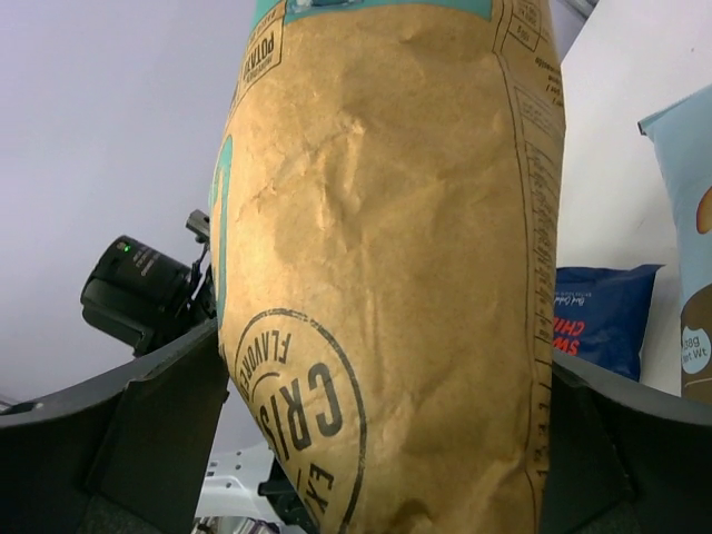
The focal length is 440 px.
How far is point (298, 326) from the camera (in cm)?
7.9
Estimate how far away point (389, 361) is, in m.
0.073
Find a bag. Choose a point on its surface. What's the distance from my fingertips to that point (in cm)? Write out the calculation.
Where the fingertips would meet: pixel (355, 328), depth ≈ 14.9 cm
Bag: pixel (389, 167), depth ≈ 7.8 cm
Forward = object depth - fingertip depth = 7.8 - 14.9 = -7.1 cm
Right of the fingertips ≈ 0.7 cm
Down from the fingertips ≈ -3.8 cm
Straight-line distance = √(forward² + right² + down²) = √((-7.1)² + 0.7² + (-3.8)²) = 8.1 cm
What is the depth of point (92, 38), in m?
0.587
